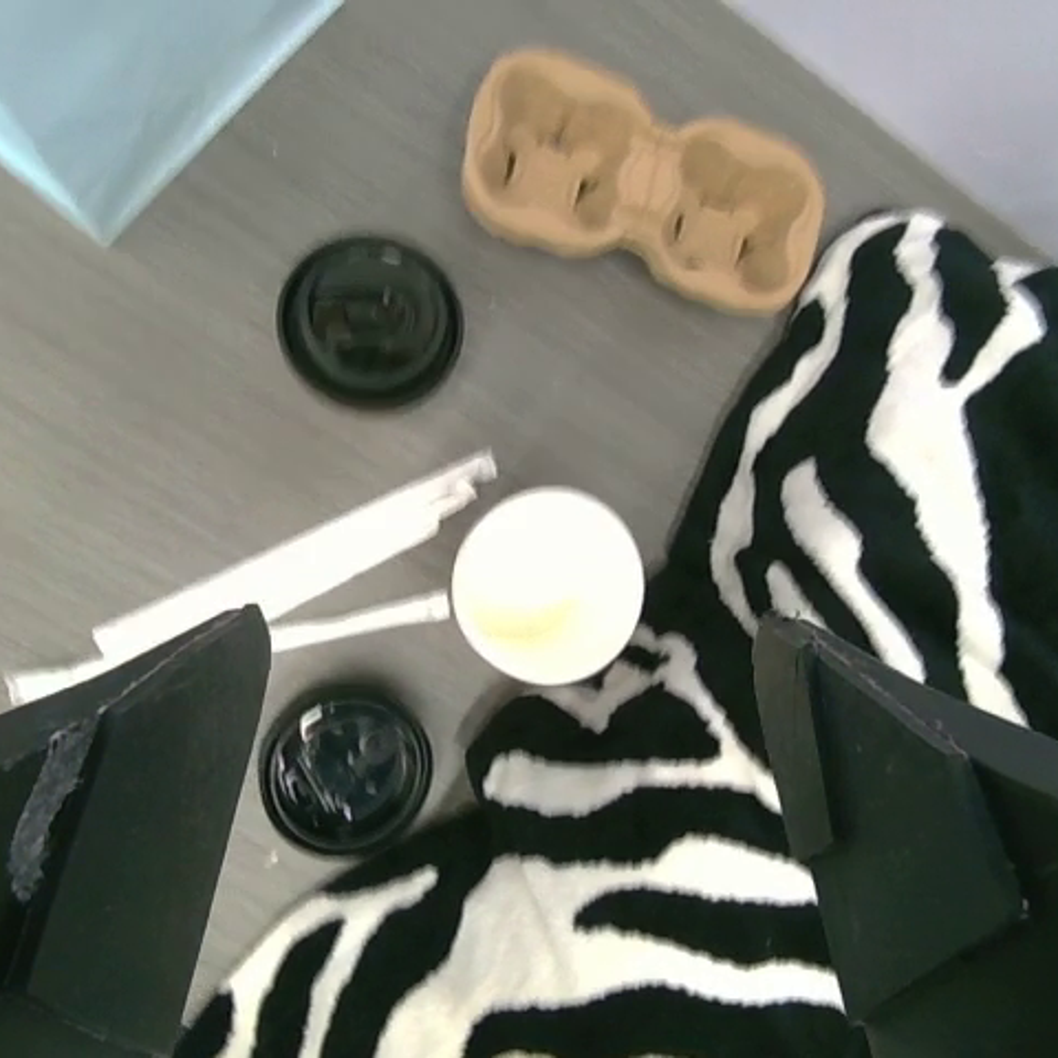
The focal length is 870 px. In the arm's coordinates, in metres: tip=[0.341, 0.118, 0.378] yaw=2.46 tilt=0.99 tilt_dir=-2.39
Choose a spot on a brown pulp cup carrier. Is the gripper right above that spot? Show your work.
Brown pulp cup carrier: pixel (574, 170)
Going straight down, the gripper lands at: (398, 623)
Offset right in the picture ≈ 0.098 m
Offset up in the picture ≈ 0.274 m
Picture right, in the arm's axes = (cos(yaw), sin(yaw)) = (cos(2.46), sin(2.46)) = (-0.777, 0.630)
Picture up, in the arm's axes = (-sin(yaw), cos(yaw)) = (-0.630, -0.777)
Move = offset right × picture right + offset up × picture up = 0.098 × (-0.777, 0.630) + 0.274 × (-0.630, -0.777) = (-0.249, -0.151) m
New position = tip + move = (0.341, 0.118) + (-0.249, -0.151) = (0.092, -0.033) m
Length of the move = √((-0.249)² + (-0.151)²) = 0.291 m
Lined up (within 0.02 m)? 0.291 ≥ 0.02, so no
